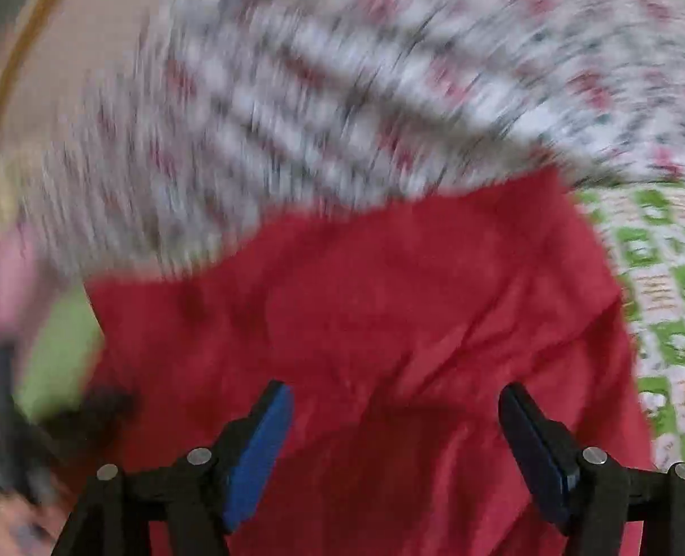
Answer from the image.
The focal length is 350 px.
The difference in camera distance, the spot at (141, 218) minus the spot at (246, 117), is 112mm.
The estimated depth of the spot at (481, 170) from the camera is 308mm.
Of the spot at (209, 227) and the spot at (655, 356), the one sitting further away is the spot at (209, 227).
